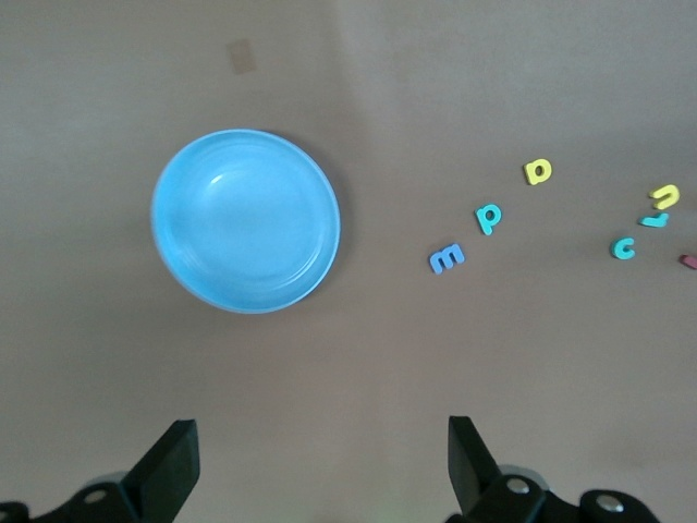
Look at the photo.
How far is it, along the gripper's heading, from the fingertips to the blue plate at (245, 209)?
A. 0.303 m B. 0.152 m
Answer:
A.
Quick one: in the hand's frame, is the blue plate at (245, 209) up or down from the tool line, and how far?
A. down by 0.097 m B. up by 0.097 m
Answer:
B.
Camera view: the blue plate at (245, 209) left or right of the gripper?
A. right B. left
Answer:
B.
